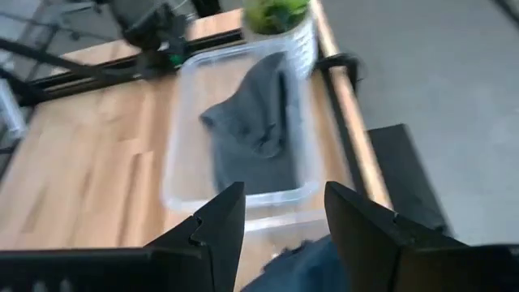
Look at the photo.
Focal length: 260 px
The approach depth from the fingertips to the dark grey hat seen at [259, 122] is about 0.32 m.
Relative to the end effector, the dark grey hat seen at [259, 122] falls on the left.
